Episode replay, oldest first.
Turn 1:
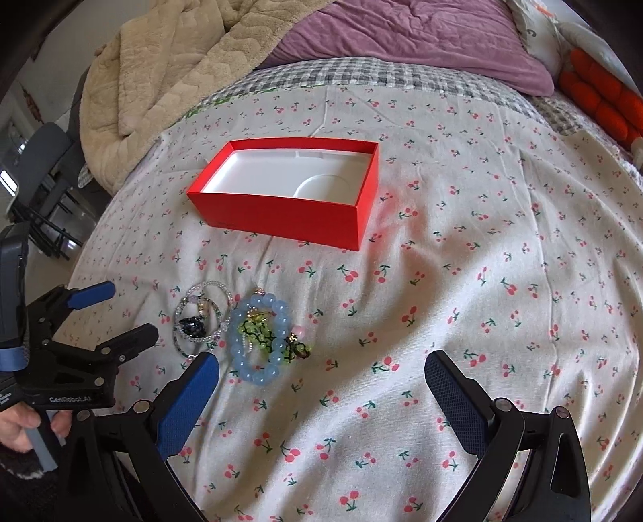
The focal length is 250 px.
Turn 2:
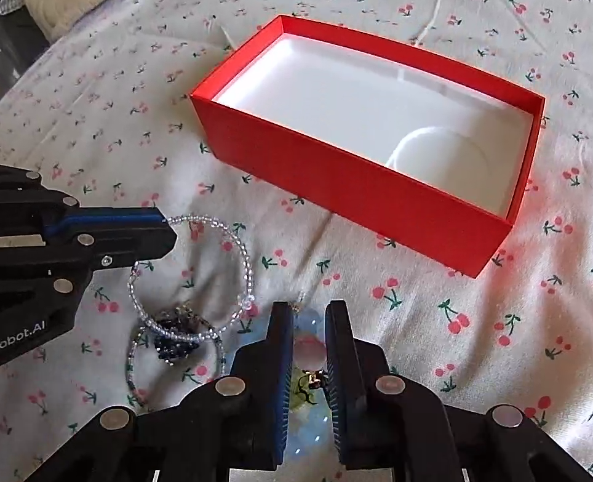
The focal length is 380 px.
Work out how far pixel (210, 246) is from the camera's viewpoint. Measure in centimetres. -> 21.2
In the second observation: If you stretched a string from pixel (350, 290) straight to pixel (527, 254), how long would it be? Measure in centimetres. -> 10.1
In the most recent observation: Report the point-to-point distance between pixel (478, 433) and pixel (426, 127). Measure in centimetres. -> 16.2
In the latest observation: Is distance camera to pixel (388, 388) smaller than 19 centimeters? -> Yes
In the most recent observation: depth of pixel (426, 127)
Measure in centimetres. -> 18.8
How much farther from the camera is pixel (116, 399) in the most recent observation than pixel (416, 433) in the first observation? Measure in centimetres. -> 4.0
